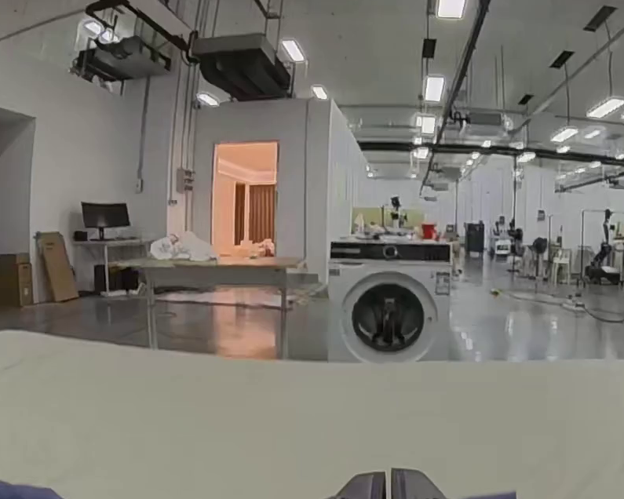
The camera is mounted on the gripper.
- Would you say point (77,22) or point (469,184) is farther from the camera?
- It would be point (469,184).
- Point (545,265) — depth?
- 700 cm from the camera.
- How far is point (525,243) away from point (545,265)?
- Around 53 cm.
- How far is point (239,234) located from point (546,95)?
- That's roughly 670 cm.
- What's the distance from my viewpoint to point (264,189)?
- Its depth is about 765 cm.
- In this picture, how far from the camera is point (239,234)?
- Maybe 779 cm.
